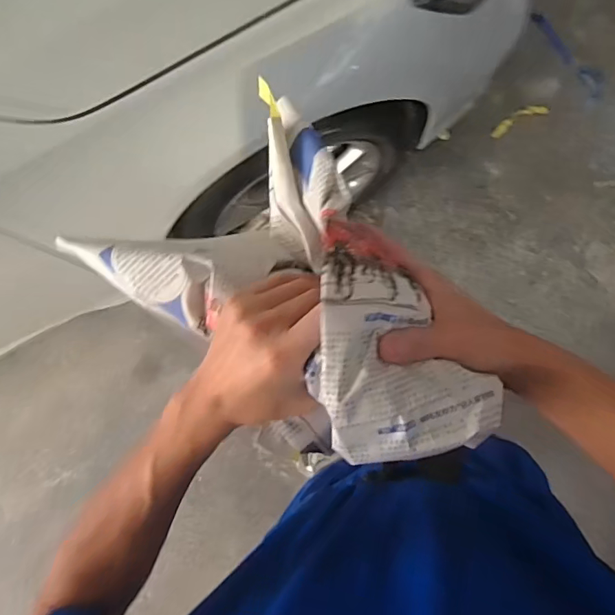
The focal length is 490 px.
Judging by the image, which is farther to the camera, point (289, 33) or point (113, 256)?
point (289, 33)

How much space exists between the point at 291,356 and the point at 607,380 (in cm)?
21.0

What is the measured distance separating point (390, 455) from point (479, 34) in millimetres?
1075

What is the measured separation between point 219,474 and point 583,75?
163.2cm

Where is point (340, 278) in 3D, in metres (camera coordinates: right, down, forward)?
(0.020, -0.017, 0.293)

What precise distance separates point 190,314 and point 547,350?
259 millimetres

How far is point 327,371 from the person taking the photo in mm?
289

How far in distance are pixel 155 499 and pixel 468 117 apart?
1.509m

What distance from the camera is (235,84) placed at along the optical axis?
87.3 centimetres

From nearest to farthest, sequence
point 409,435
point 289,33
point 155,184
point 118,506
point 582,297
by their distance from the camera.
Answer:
point 409,435 → point 118,506 → point 289,33 → point 155,184 → point 582,297

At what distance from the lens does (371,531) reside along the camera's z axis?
411 millimetres

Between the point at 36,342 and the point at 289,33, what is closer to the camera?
the point at 289,33

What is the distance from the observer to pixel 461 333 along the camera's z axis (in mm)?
332

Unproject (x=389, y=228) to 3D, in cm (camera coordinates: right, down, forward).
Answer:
(26.7, -25.8, 157.9)

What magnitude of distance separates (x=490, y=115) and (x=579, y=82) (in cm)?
27.0

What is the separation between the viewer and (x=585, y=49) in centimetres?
150.4

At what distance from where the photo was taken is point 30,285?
4.329 feet

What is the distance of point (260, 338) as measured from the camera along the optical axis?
30.0 centimetres

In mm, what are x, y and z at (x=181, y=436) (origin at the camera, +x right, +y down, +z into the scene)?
(-88, 90, 340)

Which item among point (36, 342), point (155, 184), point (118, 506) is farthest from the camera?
point (36, 342)

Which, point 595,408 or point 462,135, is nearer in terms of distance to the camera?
point 595,408

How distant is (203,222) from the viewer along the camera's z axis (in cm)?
101.2

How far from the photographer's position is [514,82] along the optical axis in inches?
59.40
